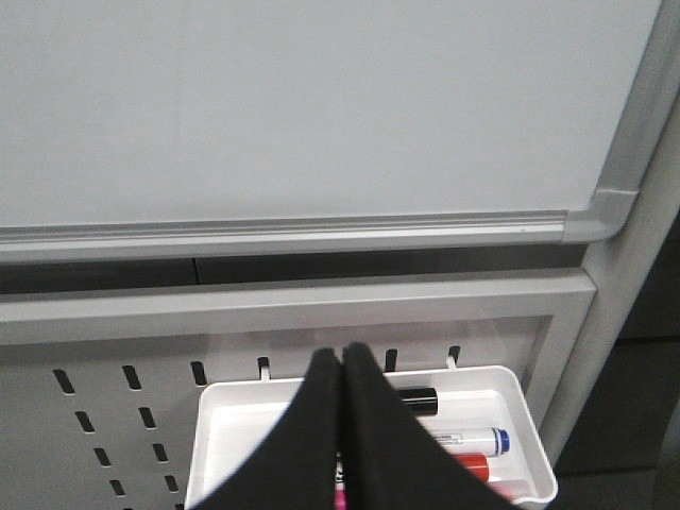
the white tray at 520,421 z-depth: 0.321 m
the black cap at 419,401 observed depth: 0.335 m
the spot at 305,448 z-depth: 0.074 m
